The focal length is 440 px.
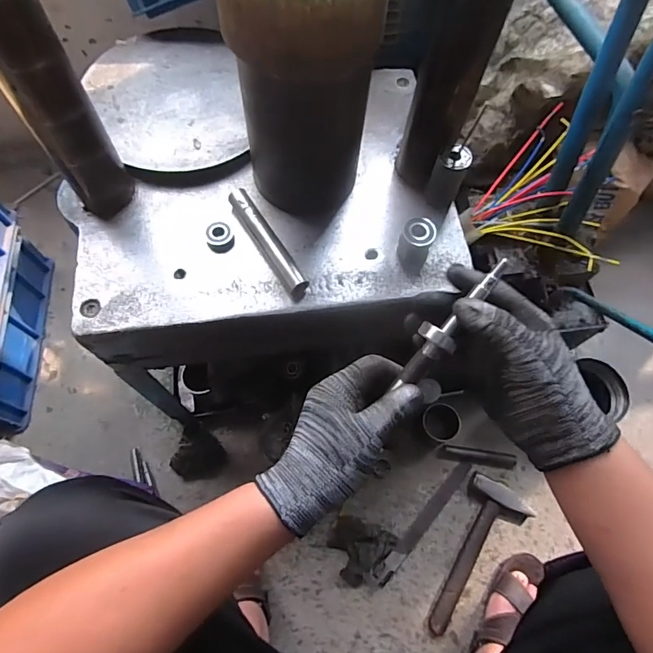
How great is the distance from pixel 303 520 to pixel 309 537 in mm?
524

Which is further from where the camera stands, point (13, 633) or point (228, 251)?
point (228, 251)

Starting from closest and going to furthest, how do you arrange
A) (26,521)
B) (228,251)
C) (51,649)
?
(51,649)
(26,521)
(228,251)

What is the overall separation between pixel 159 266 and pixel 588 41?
0.576 meters

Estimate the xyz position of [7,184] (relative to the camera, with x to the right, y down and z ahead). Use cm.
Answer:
(-79.4, -35.3, 110.3)

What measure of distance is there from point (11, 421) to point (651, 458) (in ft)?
4.093

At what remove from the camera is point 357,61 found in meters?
0.398

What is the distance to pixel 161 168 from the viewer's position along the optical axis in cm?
54.8

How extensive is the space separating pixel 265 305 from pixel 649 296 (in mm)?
982

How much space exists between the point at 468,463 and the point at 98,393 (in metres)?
0.746

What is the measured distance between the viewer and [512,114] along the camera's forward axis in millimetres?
649

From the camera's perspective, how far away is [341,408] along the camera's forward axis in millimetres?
349

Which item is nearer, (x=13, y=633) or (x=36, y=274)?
(x=13, y=633)

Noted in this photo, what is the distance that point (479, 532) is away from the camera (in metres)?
0.800

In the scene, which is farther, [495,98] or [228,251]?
[495,98]

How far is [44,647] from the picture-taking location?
0.891 ft

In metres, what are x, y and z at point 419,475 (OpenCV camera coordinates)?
(0.180, 0.288, 0.856)

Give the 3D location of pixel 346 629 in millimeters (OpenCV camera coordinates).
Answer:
(34, 512, 748)

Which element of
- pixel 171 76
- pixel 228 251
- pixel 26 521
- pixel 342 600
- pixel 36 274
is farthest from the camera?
pixel 36 274

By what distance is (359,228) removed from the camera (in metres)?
0.548

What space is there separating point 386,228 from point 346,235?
51 mm

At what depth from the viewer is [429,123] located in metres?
0.494

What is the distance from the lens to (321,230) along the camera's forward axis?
542mm
